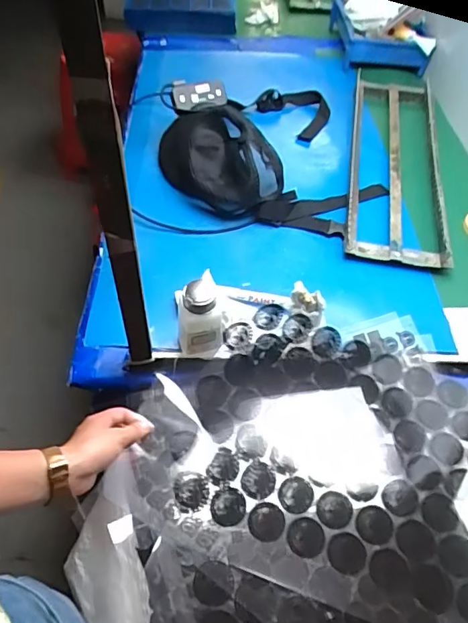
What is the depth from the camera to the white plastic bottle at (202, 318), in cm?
62.5
